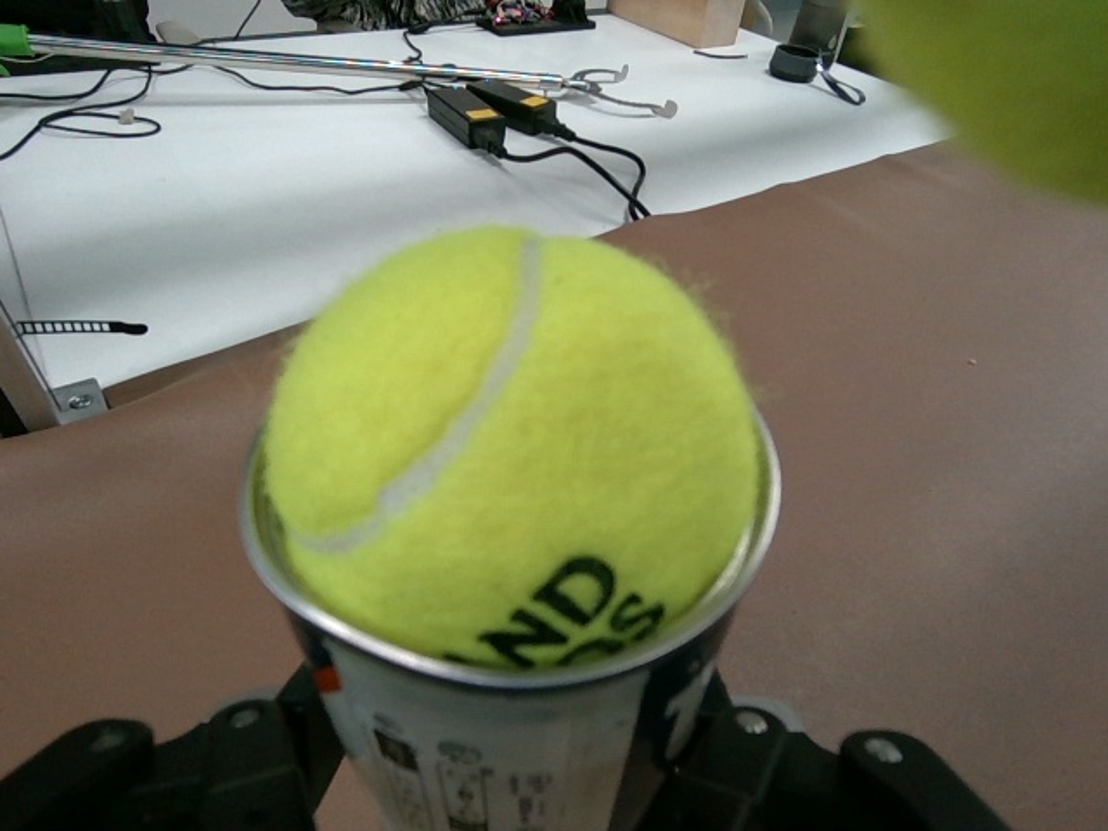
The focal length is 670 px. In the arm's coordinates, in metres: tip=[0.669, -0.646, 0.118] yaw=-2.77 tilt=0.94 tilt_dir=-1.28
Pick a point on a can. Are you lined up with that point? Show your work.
Can: pixel (518, 726)
Going straight down, the gripper lands at: (517, 676)
Gap right in the image ≈ -0.001 m
Gap up in the image ≈ -0.045 m
Image right, in the arm's axes = (cos(yaw), sin(yaw)) = (cos(-2.77), sin(-2.77)) = (-0.932, -0.363)
Image up, in the arm's axes = (-sin(yaw), cos(yaw)) = (0.363, -0.932)
Move = gap right * image right + gap up * image up = -0.001 * (-0.932, -0.363) + (-0.045) * (0.363, -0.932) = (-0.015, 0.042) m
New position = tip + move = (0.669, -0.646) + (-0.015, 0.042) = (0.654, -0.604) m
Distance to move = sqrt((-0.015)^2 + 0.042^2) = 0.045 m
Lined up (within 0.02 m)? 0.045 >= 0.02, so no
